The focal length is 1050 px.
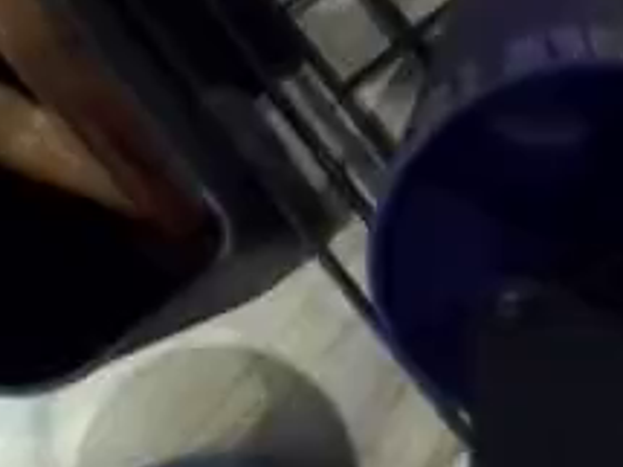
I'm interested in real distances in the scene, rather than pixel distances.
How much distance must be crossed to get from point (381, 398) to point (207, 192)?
13.8 centimetres

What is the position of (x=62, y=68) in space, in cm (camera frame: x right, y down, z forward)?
(-4.3, -3.0, 19.8)

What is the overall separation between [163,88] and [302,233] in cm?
4.6

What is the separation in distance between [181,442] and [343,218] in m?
0.08

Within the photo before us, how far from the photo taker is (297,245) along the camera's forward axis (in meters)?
0.23

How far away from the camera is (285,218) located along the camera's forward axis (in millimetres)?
211

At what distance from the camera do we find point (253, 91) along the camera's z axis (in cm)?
25.1

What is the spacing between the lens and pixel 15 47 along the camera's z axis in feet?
0.64

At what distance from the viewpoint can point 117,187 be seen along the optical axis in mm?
221

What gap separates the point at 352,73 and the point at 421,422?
0.10 m

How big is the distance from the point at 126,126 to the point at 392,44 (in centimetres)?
11.0

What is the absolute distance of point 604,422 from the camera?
5.07 inches

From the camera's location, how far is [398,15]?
293 mm

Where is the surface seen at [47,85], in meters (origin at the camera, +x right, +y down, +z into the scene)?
(-0.046, -0.027, 0.201)

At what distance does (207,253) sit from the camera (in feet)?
0.76

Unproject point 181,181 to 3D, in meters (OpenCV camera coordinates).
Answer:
(-0.025, -0.010, 0.215)

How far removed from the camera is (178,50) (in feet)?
0.69

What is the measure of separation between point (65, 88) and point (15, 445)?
14.4 cm
